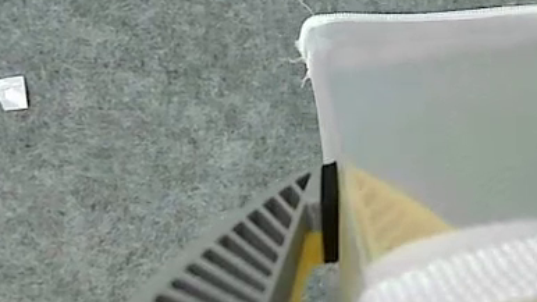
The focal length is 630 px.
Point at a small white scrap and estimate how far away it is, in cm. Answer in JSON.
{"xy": [10, 92], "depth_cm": 26.7}
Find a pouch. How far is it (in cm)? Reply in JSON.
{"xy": [490, 118], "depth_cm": 20.6}
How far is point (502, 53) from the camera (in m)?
0.213
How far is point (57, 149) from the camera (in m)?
0.269
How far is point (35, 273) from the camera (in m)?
0.272
